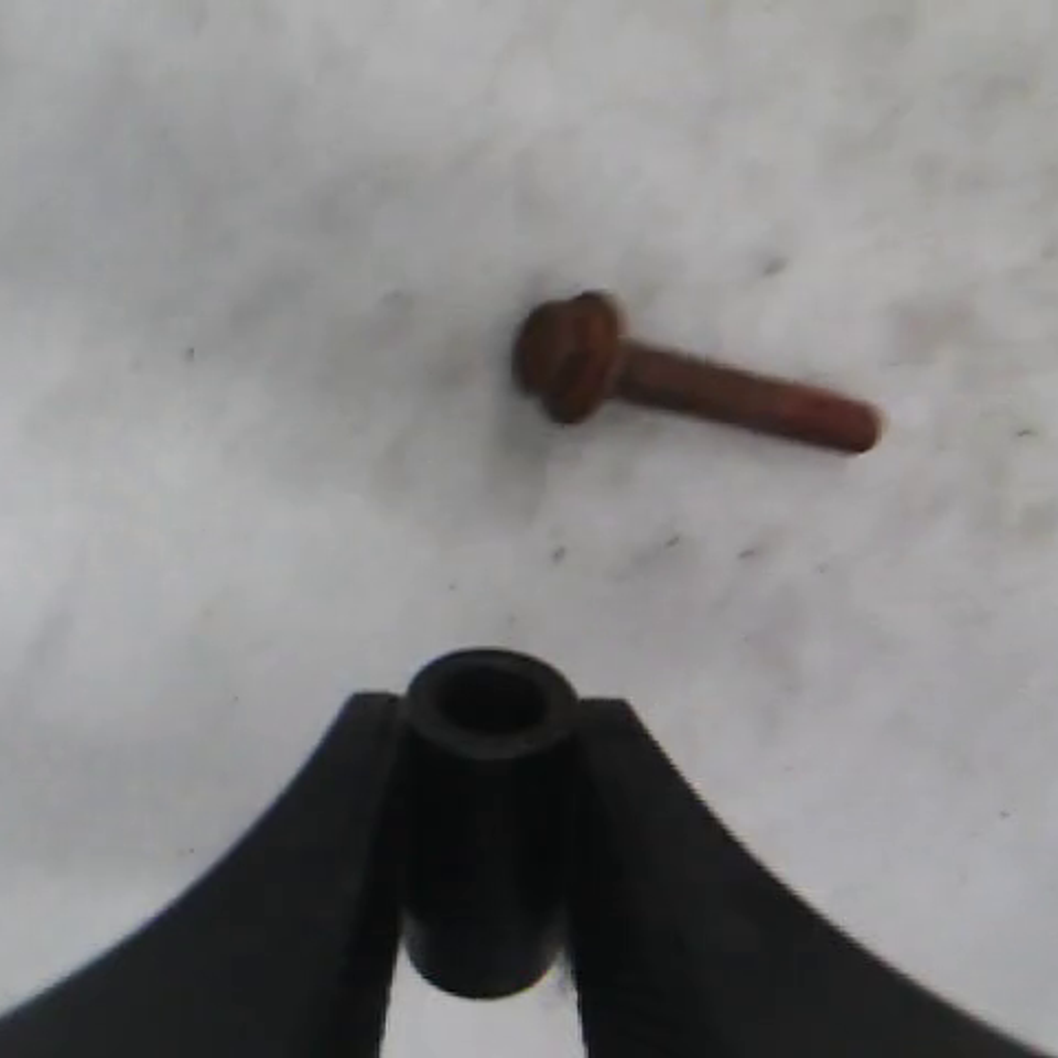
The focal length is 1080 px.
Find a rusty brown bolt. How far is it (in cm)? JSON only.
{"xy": [686, 386], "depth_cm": 17.6}
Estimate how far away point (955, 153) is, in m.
0.194
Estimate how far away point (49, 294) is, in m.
0.140
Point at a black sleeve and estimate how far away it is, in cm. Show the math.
Location: (488, 847)
Opposite edges: (469, 997), (494, 651)
Size in pixels = √((494 − 469)² + (997 − 651)²) = 347 px
Actual size ≈ 3.6 cm
Distance from the camera = focal length × actual size / size in pixels = 1080 × 3.6 / 347 = 11.2 cm
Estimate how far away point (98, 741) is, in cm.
15.9
